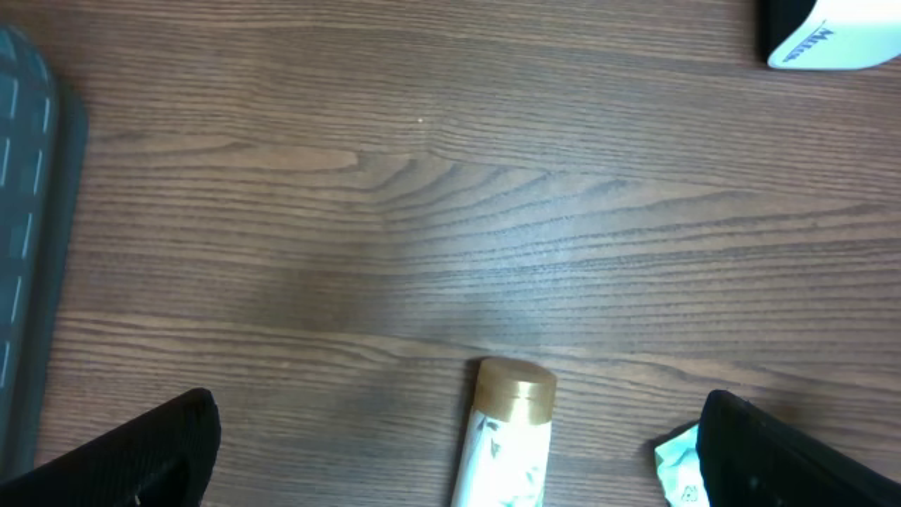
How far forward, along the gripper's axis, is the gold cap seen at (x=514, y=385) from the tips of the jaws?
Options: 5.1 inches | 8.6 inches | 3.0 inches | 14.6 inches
5.1 inches

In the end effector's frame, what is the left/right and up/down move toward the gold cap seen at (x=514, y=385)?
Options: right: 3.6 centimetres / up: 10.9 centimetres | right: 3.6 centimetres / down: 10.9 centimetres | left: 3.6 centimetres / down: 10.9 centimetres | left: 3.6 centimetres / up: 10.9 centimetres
right: 3.6 centimetres / down: 10.9 centimetres

